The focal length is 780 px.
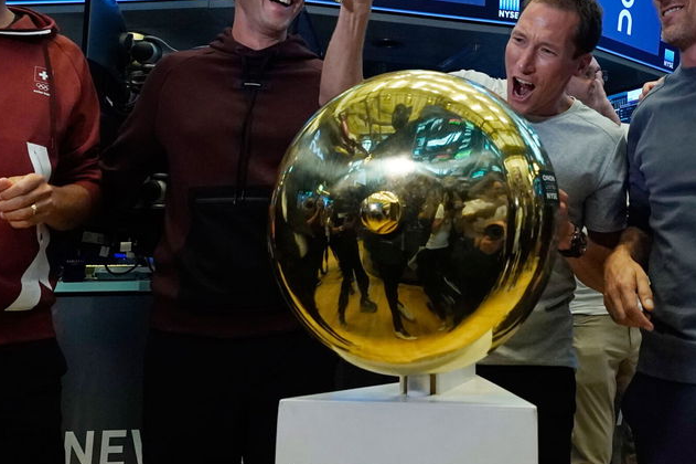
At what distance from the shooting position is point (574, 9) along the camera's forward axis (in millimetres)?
1480

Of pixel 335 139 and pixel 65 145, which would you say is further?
pixel 65 145

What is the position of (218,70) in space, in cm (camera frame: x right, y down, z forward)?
(-25, -33, 161)

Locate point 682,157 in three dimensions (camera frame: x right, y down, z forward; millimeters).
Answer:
(552, -122, 1215)

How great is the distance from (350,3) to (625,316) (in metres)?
0.73

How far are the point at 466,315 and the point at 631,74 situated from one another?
3727 millimetres

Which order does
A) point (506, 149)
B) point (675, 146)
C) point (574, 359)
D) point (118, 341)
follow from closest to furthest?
point (506, 149) < point (675, 146) < point (574, 359) < point (118, 341)

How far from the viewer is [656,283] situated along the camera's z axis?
123 cm

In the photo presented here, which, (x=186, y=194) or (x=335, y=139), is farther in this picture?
(x=186, y=194)

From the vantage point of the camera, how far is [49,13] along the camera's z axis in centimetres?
336

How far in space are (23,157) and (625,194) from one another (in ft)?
3.58

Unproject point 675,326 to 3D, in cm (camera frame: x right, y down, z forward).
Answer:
(53, 15, 120)

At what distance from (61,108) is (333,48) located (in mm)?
533

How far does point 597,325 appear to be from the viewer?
7.39 ft

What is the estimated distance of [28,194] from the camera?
1.33 metres

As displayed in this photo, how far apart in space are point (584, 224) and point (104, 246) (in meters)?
1.18

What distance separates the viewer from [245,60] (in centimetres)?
162

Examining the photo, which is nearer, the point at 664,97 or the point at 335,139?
the point at 335,139

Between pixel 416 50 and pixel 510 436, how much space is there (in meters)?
3.14

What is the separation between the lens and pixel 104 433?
1.88 metres

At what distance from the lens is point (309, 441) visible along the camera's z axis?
2.75 ft

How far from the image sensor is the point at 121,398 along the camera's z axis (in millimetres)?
1887

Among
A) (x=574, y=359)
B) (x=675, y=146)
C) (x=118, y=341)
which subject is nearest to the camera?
(x=675, y=146)
